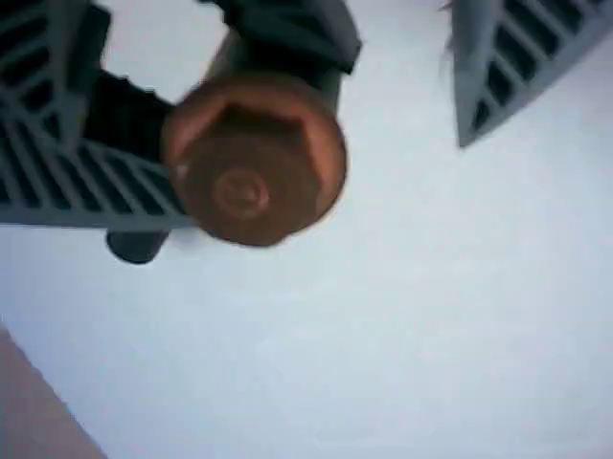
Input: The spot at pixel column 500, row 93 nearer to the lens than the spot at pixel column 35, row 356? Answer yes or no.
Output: yes
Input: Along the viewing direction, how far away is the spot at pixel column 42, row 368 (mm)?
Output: The distance between the camera and the spot at pixel column 42, row 368 comes out to 181 mm.
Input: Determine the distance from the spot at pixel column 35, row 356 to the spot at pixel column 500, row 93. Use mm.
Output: The segment joining the spot at pixel column 35, row 356 and the spot at pixel column 500, row 93 has a length of 195 mm.
